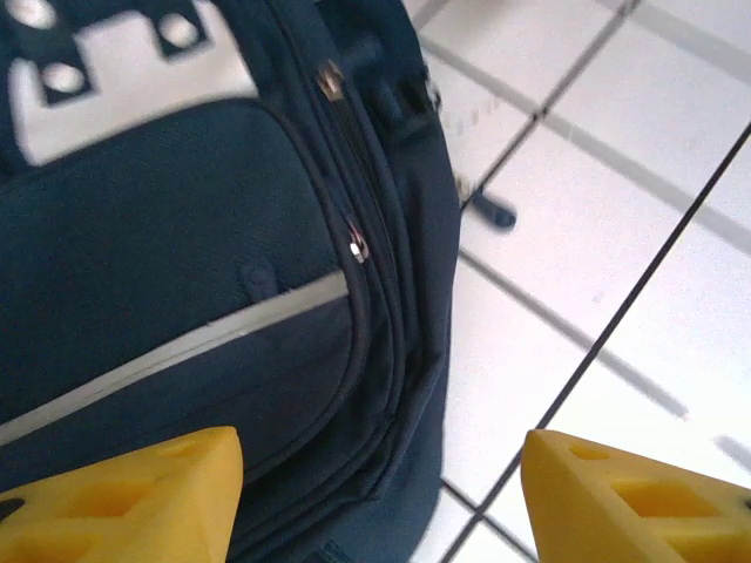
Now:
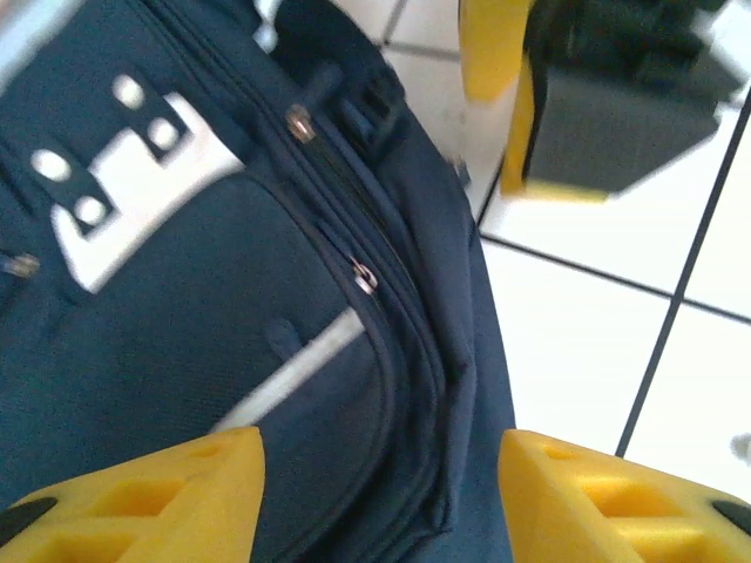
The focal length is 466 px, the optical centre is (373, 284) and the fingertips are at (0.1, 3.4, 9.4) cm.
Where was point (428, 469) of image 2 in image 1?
[370, 442]
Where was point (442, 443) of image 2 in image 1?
[391, 423]
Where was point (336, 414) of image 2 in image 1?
[297, 366]
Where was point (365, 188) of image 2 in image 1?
[376, 165]
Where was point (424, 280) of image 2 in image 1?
[409, 269]
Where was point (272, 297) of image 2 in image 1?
[258, 234]
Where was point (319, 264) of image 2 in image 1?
[319, 217]
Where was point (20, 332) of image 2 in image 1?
out of view
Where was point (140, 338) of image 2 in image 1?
[86, 231]
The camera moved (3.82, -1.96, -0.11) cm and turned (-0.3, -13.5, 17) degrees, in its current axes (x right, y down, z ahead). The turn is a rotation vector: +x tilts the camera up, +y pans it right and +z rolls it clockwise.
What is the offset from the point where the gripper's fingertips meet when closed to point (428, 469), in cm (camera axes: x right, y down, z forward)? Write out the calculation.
Same point in image 1: (370, 442)
Lens distortion: small
Corrected for the turn = (370, 442) rotated by (0.3, 13.5, -17) degrees = (528, 422)
Shift in x = 528 - 428 = 100 px
Pixels from centre = 528 - 373 = 155 px
Depth = (focal length * move right - pixels from centre * move ahead) / shift = (466 * 3.82 - 155 * (-0.11)) / 100 = (1780.12 - (-17.05)) / 100 = 1797.17 / 100 = 18.0 cm
Right of the camera = (x - centre x) * depth / focal length = (428 - 373) * 18.0 / 466 = 2.1 cm
Down from the camera = (y - centre y) * depth / focal length = (469 - 284) * 18.0 / 466 = 7.1 cm
From the fingertips = (right, down, depth) - fingertips = (2.1, 7.1, 18.0) - (0.1, 3.4, 9.4) = (2.0, 3.7, 8.6) cm
Would closing now pinch that exact spot? no
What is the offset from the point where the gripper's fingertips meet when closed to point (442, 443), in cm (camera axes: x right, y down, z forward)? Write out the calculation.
Same point in image 1: (391, 423)
Lens distortion: small
Corrected for the turn = (391, 423) rotated by (0.3, 13.5, -17) degrees = (545, 398)
Shift in x = 545 - 442 = 103 px
Pixels from centre = 545 - 373 = 172 px
Depth = (focal length * move right - pixels from centre * move ahead) / shift = (466 * 3.82 - 172 * (-0.11)) / 103 = (1780.12 - (-18.92)) / 103 = 1799.04 / 103 = 17.5 cm
Right of the camera = (x - centre x) * depth / focal length = (442 - 373) * 17.5 / 466 = 2.6 cm
Down from the camera = (y - centre y) * depth / focal length = (443 - 284) * 17.5 / 466 = 6.0 cm
From the fingertips = (right, down, depth) - fingertips = (2.6, 6.0, 17.5) - (0.1, 3.4, 9.4) = (2.5, 2.6, 8.1) cm
Would closing now pinch that exact spot? no
